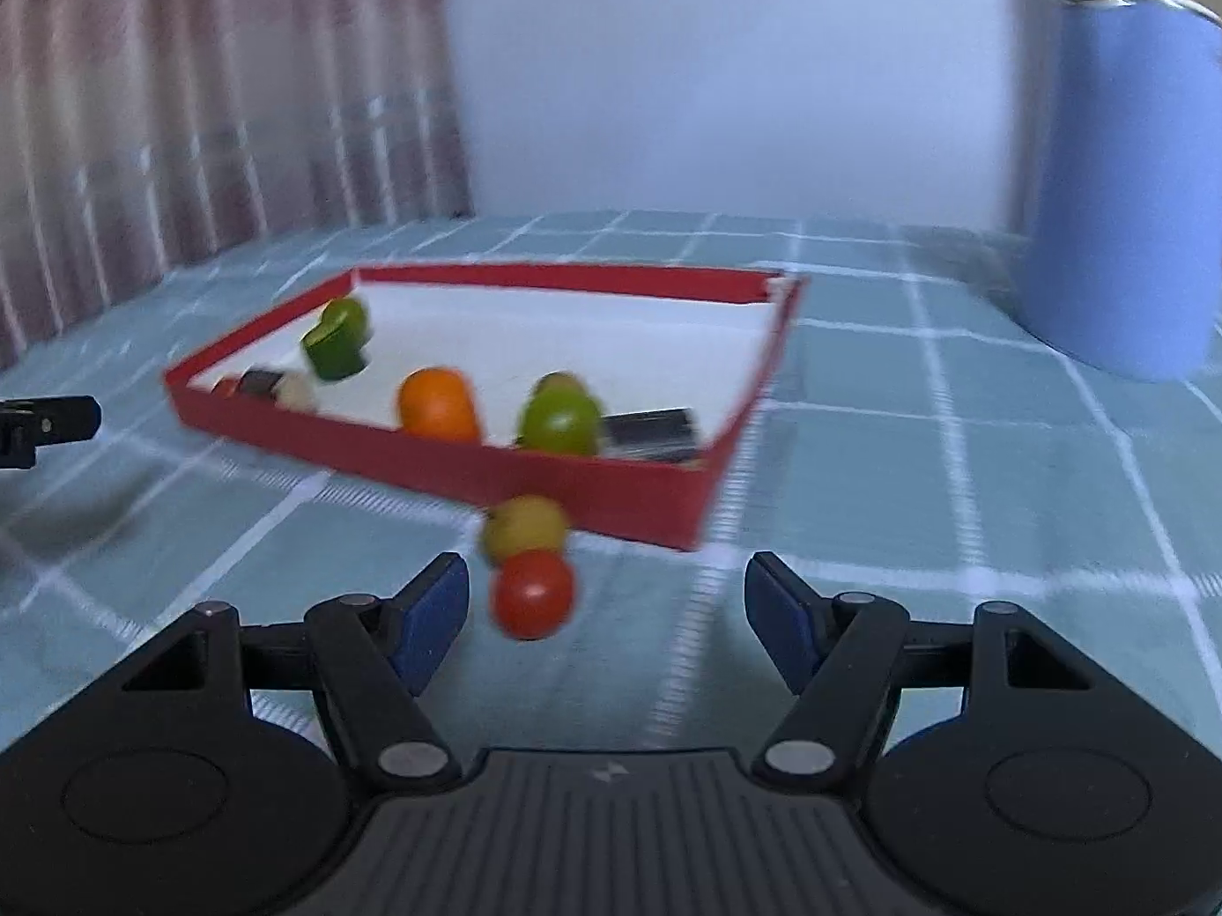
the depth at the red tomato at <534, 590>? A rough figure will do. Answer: Approx. 18 centimeters
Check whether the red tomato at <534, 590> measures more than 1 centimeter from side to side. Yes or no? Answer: Yes
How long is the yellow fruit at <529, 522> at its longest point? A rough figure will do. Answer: Approx. 3 centimeters
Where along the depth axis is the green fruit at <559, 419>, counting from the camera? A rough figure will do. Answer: Approx. 24 centimeters
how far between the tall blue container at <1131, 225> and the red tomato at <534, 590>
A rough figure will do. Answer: Approx. 35 centimeters
